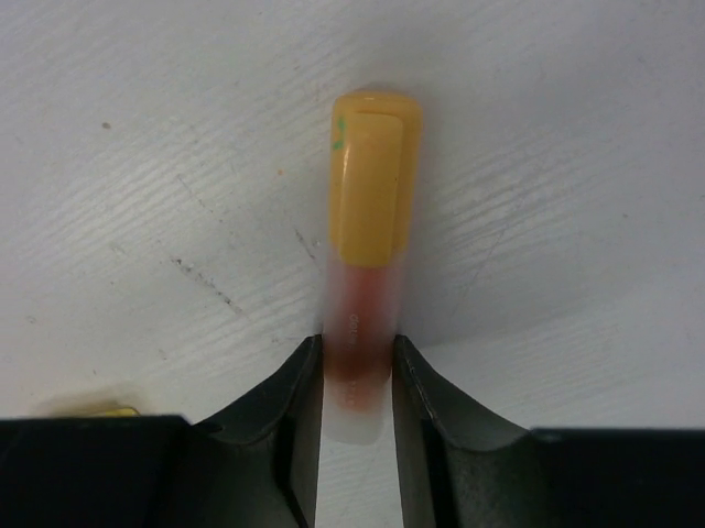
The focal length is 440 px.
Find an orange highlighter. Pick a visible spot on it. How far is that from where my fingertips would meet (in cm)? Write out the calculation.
Where the fingertips would meet: pixel (357, 323), depth: about 14.9 cm
Orange highlighter: pixel (376, 134), depth: about 11.0 cm
Ahead = object depth - fingertip depth = 11.0 - 14.9 = -3.9 cm
Right of the fingertips: about 0.5 cm
Down from the fingertips: about -5.2 cm
Straight-line distance = sqrt(ahead^2 + right^2 + down^2) = sqrt((-3.9)^2 + 0.5^2 + (-5.2)^2) = 6.5 cm
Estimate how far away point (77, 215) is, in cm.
14.0
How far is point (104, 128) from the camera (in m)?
0.128
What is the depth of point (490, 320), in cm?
14.8
